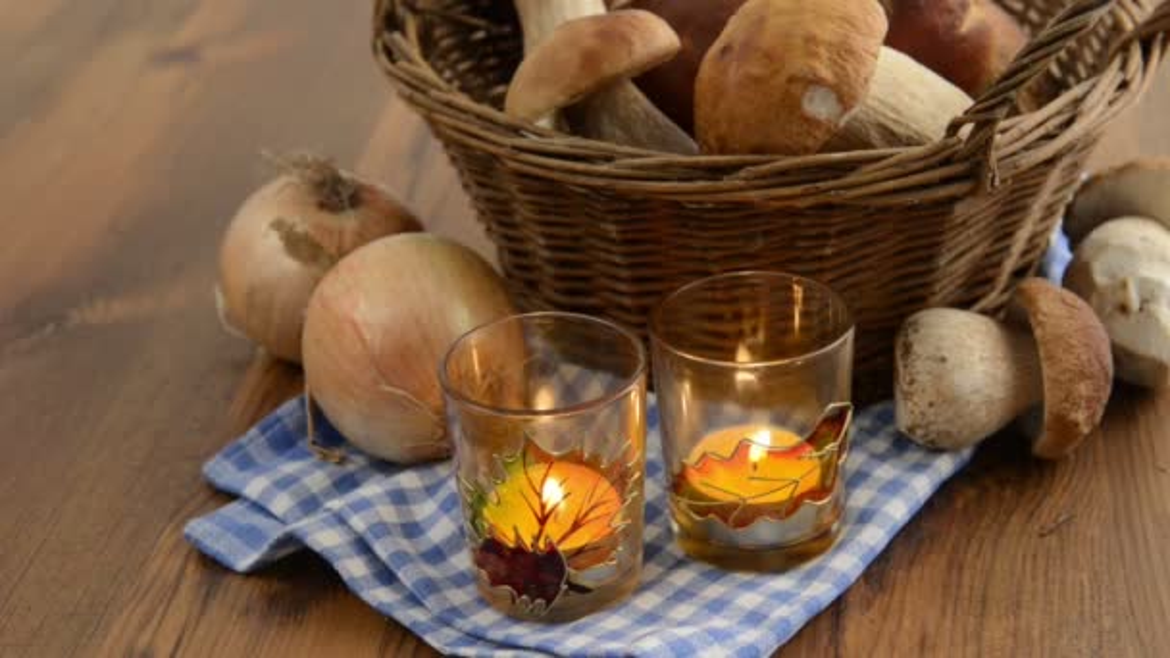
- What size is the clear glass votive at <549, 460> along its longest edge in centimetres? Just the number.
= 8.1
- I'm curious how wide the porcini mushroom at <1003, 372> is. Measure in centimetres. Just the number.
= 4.8
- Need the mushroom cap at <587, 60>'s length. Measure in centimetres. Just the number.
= 5.1
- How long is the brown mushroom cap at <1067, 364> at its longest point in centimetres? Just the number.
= 4.6
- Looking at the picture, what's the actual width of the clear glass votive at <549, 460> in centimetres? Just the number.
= 5.0
